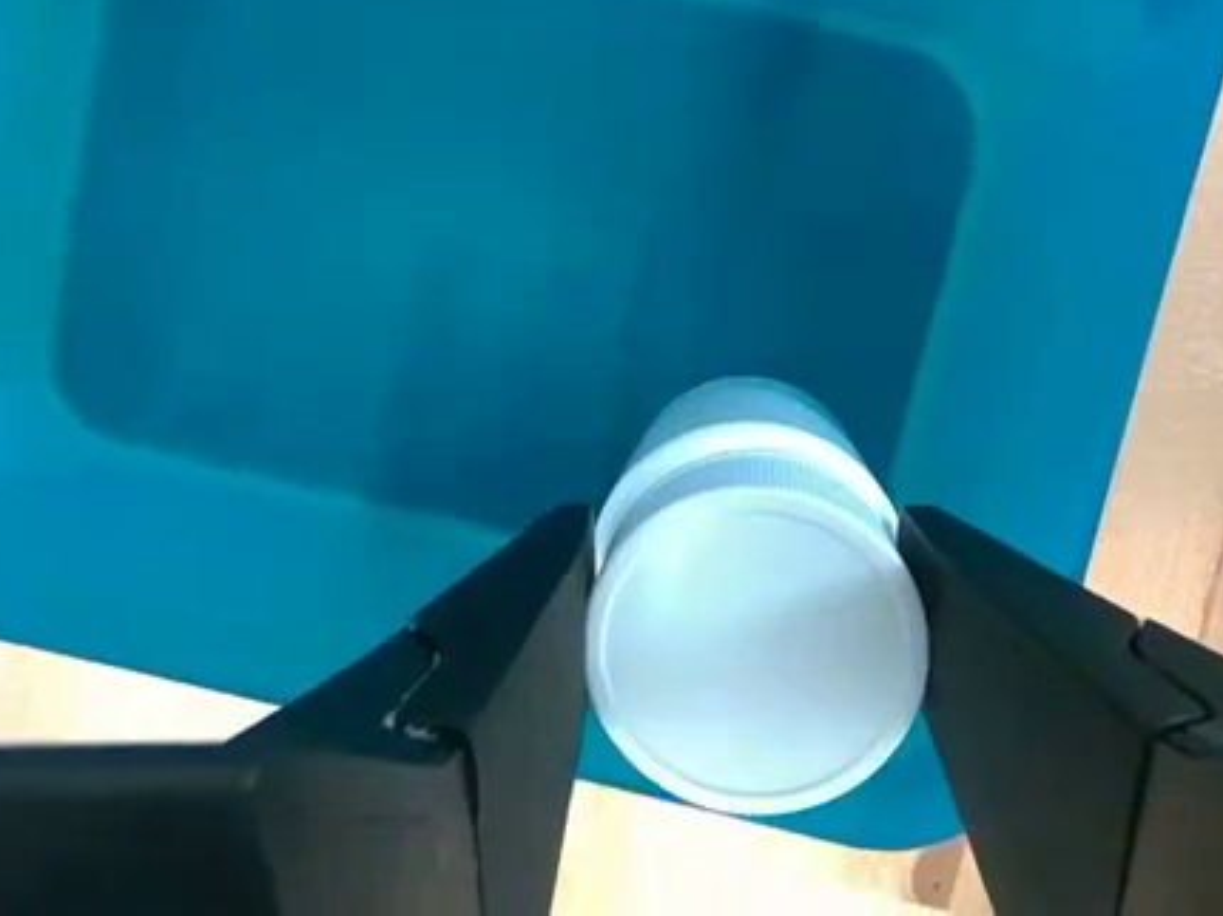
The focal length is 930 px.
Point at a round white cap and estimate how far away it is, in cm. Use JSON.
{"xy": [755, 607], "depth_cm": 9.6}
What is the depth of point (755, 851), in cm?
18.8
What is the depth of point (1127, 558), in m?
0.181
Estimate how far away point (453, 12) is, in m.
0.174
